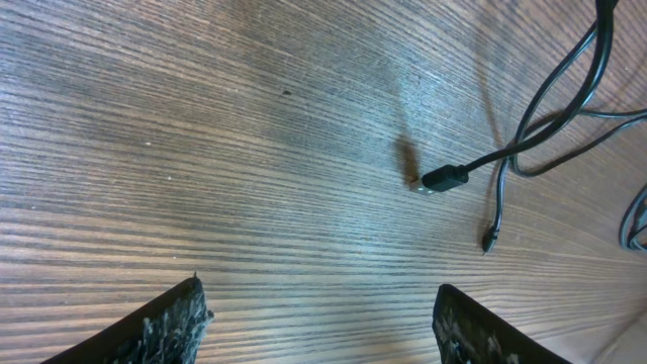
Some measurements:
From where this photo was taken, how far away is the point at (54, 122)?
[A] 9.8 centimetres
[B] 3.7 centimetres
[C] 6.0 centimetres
[A]
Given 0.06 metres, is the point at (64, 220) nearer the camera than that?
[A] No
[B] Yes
[A]
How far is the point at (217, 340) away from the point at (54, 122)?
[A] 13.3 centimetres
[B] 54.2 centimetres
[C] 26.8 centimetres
[A]
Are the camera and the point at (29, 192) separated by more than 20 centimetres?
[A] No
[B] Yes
[A]
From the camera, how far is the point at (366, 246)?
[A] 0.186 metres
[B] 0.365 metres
[A]
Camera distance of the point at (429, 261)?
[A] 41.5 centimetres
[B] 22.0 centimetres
[B]
